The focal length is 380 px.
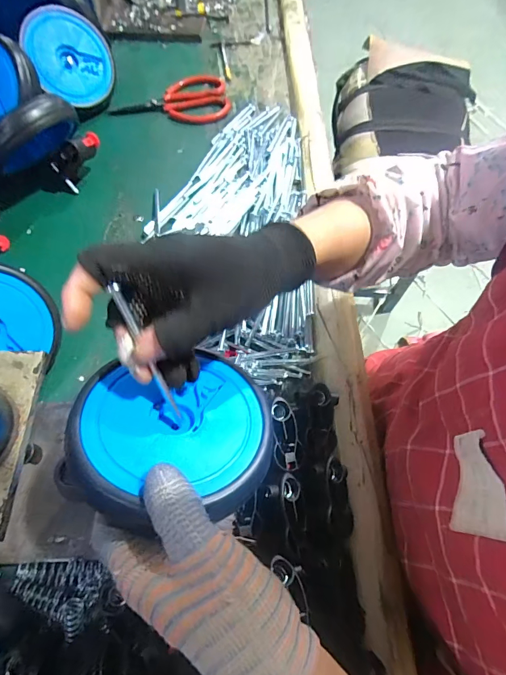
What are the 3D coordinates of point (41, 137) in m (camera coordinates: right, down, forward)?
(-0.275, -0.259, 0.490)

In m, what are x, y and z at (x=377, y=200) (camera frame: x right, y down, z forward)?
(0.092, -0.101, 0.283)

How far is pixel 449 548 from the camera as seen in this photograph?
0.784ft

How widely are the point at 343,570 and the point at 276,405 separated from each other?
0.453 feet

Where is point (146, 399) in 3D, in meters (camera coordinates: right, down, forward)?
(-0.073, 0.042, 0.258)

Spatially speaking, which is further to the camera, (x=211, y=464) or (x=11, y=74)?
(x=11, y=74)

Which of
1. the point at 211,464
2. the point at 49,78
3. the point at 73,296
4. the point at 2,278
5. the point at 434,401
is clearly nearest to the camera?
the point at 73,296

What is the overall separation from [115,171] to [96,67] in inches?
7.20

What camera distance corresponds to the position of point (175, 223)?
0.49m

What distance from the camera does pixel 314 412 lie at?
34.0 centimetres

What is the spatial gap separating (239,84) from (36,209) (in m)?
0.39

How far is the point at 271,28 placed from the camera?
2.358ft

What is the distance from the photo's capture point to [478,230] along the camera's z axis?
11.52 inches

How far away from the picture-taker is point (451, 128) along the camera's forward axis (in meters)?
0.81

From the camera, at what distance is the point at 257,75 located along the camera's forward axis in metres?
0.66

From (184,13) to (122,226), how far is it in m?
0.50

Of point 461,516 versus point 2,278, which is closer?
point 461,516

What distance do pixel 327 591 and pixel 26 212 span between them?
563 mm

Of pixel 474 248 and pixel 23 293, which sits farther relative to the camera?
pixel 23 293

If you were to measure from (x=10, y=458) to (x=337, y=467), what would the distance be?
0.25 metres

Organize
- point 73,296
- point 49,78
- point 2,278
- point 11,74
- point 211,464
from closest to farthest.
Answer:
point 73,296, point 211,464, point 2,278, point 11,74, point 49,78

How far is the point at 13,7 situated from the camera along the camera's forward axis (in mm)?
551

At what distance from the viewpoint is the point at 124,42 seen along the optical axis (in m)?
0.70
